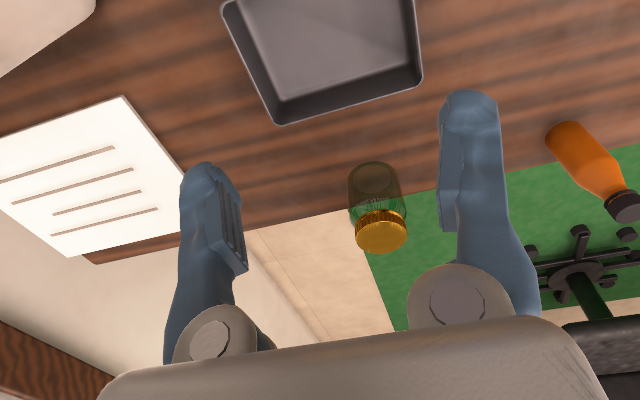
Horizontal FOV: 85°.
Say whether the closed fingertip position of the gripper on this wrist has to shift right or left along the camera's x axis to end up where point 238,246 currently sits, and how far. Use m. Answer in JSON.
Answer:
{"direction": "left", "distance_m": 0.027}

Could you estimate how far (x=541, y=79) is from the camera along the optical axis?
36.8 cm

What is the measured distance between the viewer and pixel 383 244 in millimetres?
400

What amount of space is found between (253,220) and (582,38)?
440 mm

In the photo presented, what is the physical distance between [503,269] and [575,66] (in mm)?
400

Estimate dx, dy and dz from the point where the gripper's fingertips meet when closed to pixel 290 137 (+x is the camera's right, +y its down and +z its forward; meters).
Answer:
(-0.039, -0.059, 0.296)

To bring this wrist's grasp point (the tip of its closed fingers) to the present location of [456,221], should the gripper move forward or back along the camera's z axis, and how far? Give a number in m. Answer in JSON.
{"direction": "back", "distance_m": 0.034}

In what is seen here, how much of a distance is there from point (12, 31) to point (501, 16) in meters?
0.384

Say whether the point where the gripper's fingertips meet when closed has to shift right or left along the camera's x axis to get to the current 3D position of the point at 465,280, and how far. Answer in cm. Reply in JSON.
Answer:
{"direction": "right", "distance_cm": 2.4}

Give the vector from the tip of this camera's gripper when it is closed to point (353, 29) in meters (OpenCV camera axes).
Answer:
(0.028, -0.145, 0.208)

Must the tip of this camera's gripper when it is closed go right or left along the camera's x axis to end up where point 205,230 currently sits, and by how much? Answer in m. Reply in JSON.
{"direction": "left", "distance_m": 0.036}

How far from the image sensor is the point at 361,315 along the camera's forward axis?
2.252 metres

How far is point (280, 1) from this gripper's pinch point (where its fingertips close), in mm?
254

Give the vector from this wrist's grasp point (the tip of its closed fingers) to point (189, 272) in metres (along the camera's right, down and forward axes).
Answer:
(-0.038, 0.036, -0.029)

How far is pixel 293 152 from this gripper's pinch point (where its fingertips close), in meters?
0.317

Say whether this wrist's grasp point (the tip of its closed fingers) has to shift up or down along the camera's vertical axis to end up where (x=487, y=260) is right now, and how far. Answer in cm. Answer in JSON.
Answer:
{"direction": "down", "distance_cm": 2.8}

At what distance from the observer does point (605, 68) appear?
0.360 metres

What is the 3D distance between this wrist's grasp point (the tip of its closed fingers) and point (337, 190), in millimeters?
358

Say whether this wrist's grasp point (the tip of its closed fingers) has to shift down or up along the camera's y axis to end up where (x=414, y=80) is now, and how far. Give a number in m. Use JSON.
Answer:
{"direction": "up", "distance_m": 0.095}

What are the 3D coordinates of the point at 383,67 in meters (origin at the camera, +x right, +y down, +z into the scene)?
(0.065, -0.135, 0.356)
